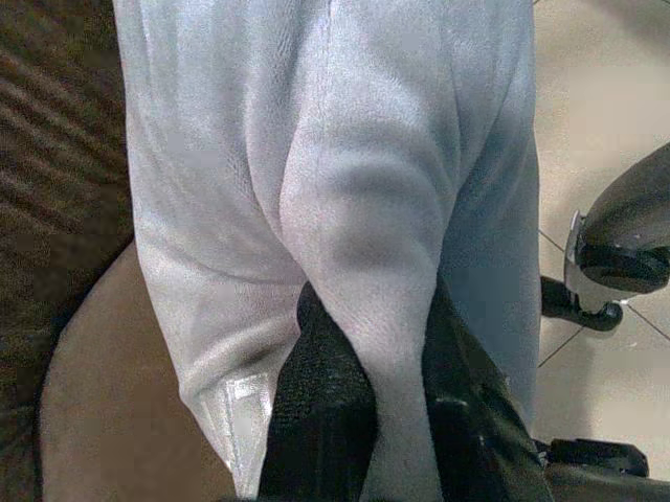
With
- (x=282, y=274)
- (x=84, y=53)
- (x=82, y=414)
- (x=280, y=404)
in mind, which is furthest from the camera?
(x=82, y=414)

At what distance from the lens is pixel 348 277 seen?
6.4 cm

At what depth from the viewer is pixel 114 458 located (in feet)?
1.51

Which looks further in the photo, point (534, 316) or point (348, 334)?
point (534, 316)

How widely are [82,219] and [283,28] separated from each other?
0.52m

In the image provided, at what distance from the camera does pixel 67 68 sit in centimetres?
41.5

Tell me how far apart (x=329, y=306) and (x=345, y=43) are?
43 millimetres

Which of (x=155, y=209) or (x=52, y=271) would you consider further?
(x=52, y=271)

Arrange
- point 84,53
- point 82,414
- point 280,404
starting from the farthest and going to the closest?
point 82,414 → point 84,53 → point 280,404

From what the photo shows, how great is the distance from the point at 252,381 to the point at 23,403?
549 mm

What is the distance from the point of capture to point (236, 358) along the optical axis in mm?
123

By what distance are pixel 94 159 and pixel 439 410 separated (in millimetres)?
518

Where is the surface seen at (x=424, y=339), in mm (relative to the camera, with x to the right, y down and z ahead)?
(13, 13, 64)

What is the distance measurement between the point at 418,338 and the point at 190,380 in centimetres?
9.5

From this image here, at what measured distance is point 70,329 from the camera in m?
0.55

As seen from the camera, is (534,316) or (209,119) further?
(534,316)

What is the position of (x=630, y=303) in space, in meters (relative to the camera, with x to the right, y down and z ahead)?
(0.494, 0.090, 0.721)

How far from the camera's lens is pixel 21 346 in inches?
20.12

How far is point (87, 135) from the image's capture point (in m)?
0.46

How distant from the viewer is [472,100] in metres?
0.08

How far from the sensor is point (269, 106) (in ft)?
0.25

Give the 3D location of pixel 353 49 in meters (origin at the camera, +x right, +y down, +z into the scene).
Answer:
(0.002, -0.033, 0.070)

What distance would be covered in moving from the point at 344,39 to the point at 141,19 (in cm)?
5.3
